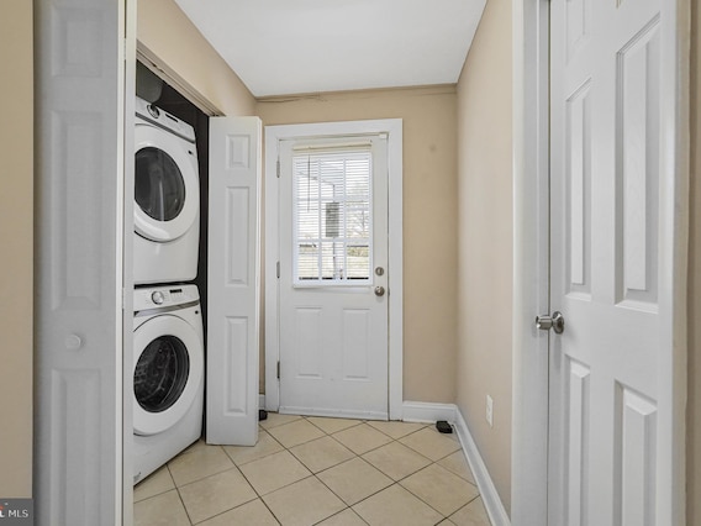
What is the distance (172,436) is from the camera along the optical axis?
1.89 meters

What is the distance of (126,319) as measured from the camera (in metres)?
1.05

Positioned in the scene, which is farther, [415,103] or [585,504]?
[415,103]

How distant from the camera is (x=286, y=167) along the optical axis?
8.67 feet

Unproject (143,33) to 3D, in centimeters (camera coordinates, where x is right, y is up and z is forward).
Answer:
(-90, 100, 147)

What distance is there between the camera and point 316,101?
262cm

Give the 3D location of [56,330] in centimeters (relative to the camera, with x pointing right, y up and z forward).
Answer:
(-86, -20, 98)

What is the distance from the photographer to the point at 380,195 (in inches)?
101

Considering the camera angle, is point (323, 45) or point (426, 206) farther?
point (426, 206)

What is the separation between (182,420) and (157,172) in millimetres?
1412

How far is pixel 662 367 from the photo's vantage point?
57 centimetres

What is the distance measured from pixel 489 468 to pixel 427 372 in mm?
900

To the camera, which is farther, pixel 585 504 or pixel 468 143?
pixel 468 143

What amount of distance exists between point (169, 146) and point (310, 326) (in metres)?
1.52

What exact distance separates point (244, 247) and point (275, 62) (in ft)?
4.02

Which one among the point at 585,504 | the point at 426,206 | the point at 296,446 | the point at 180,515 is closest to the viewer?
the point at 585,504

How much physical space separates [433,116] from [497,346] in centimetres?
175

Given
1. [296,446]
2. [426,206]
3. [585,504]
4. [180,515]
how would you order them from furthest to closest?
[426,206], [296,446], [180,515], [585,504]

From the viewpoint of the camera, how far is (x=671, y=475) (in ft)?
1.76

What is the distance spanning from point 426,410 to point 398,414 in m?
0.20

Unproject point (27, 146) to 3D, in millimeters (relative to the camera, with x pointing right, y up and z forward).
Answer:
(-884, 319, 916)

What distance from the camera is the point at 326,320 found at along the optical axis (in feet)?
8.52

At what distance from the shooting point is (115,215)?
3.28 ft
